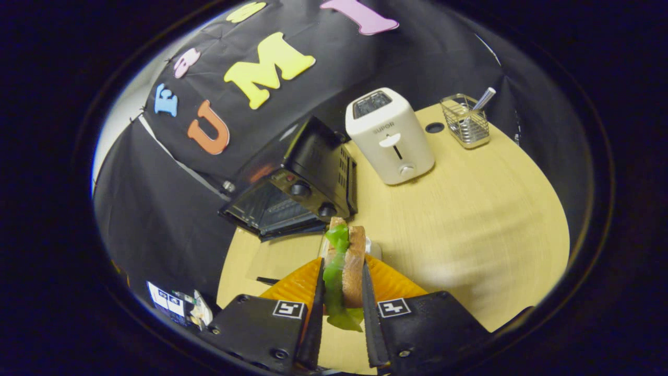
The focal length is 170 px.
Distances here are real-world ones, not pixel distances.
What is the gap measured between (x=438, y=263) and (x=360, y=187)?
0.254 m

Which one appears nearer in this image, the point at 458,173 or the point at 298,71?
the point at 458,173

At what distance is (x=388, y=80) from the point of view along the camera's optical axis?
1.356ft

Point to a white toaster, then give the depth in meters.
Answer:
(389, 135), 0.231 meters

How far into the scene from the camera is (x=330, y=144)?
1.175ft

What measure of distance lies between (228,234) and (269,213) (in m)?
0.584

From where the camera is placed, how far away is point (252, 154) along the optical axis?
73.3 cm

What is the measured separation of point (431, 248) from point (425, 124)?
1.215 feet

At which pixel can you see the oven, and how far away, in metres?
(297, 193), 0.250 metres

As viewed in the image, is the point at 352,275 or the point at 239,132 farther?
the point at 239,132

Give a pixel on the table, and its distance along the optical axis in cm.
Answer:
[469, 219], 18.8 cm

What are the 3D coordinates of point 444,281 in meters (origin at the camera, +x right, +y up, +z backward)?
(0.146, -0.137, -0.157)

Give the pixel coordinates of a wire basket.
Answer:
(465, 125)

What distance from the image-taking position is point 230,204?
34.6 centimetres

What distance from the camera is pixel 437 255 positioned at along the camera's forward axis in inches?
7.50

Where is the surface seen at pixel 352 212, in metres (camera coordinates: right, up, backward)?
(0.031, -0.048, -0.325)

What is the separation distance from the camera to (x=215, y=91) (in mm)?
462

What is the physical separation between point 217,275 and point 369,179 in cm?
134.7

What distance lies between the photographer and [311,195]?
0.266 meters

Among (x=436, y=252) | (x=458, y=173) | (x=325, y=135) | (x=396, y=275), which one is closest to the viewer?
(x=396, y=275)

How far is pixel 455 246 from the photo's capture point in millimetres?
179
